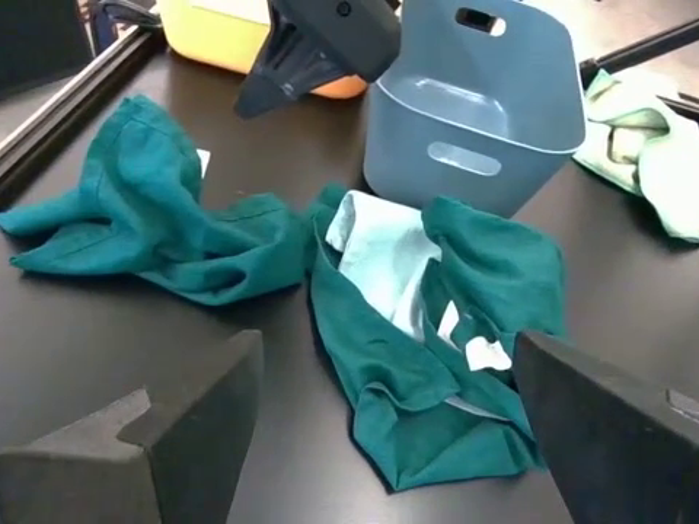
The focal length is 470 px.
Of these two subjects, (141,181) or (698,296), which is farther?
(698,296)

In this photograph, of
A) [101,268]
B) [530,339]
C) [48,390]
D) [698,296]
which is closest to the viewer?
[530,339]

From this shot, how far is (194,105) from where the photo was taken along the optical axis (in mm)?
494

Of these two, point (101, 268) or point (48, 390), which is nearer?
point (48, 390)

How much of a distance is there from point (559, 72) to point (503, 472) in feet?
1.314

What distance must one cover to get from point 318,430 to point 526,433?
0.137 m

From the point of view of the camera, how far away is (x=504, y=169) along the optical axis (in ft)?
1.247

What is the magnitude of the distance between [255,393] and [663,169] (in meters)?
0.589

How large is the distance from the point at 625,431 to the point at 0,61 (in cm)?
190.0

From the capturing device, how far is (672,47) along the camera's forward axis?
0.571 meters

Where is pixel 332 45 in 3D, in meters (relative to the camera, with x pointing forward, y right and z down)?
(0.190, -0.007, -0.087)

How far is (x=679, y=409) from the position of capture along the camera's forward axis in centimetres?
6.7

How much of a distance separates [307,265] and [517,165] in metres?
0.185

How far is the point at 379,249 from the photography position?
38.7cm

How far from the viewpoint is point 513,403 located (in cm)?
30.6

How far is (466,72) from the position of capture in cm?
58.6

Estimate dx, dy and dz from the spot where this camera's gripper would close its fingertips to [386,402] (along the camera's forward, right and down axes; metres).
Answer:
(0.206, 0.015, 0.074)

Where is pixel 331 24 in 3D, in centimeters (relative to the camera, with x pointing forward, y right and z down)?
(18.5, -0.7, -9.4)

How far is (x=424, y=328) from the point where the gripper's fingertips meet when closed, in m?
0.238

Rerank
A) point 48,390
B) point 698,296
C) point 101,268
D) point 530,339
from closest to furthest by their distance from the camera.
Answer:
point 530,339 < point 48,390 < point 101,268 < point 698,296

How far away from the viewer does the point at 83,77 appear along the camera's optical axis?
471 mm

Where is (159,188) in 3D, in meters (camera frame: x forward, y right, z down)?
(0.321, -0.130, -0.050)

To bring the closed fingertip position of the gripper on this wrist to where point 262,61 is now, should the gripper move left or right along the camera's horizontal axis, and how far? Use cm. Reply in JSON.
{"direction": "left", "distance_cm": 5.4}

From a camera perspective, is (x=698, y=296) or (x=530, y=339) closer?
(x=530, y=339)

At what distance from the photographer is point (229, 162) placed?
45.4 cm

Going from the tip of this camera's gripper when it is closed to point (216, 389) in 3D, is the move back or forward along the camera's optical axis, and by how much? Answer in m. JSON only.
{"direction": "back", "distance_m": 0.032}

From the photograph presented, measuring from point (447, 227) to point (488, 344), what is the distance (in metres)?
0.086
